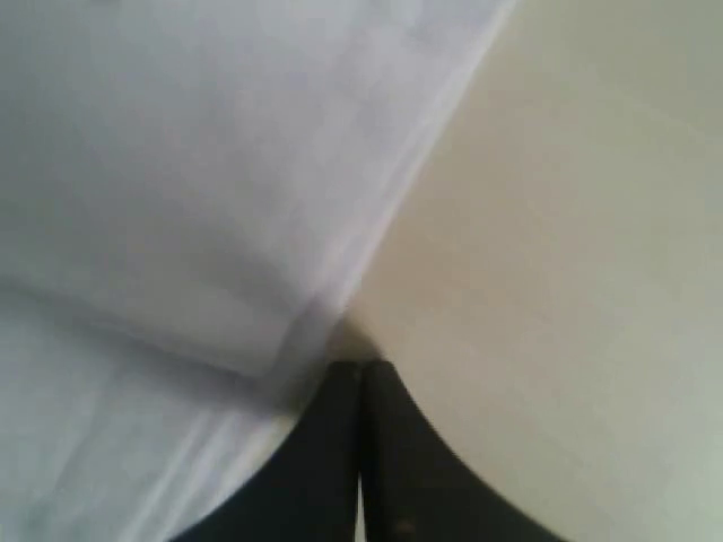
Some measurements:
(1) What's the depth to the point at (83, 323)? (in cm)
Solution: 11.9 centimetres.
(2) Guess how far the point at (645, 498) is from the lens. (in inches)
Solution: 4.9 inches.
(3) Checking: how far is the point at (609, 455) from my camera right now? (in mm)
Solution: 121 millimetres.
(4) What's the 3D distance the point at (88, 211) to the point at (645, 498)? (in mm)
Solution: 134 millimetres.
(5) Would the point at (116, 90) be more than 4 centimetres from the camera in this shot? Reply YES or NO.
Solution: YES.
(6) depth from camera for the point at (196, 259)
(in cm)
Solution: 11.6 centimetres.
